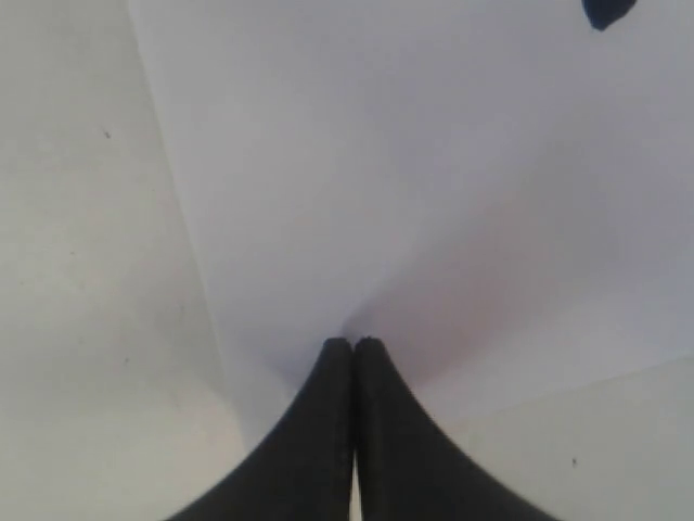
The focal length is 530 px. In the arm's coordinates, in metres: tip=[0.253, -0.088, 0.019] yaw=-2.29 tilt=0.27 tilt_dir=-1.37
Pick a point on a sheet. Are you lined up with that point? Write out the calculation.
Sheet: pixel (434, 163)
Going straight down, the gripper lands at: (346, 367)
Error right in the picture ≈ 0.020 m
Error up in the picture ≈ 0.048 m
Picture right, in the arm's axes = (cos(yaw), sin(yaw)) = (cos(-2.29), sin(-2.29)) = (-0.659, -0.752)
Picture up, in the arm's axes = (-sin(yaw), cos(yaw)) = (0.752, -0.659)
Move = error right * picture right + error up * picture up = 0.020 * (-0.659, -0.752) + 0.048 * (0.752, -0.659) = (0.023, -0.047) m
New position = tip + move = (0.253, -0.088) + (0.023, -0.047) = (0.276, -0.135) m
Length of the move = sqrt(0.023^2 + (-0.047)^2) = 0.052 m
Lined up (within 0.02 m)? 0.052 >= 0.02, so no
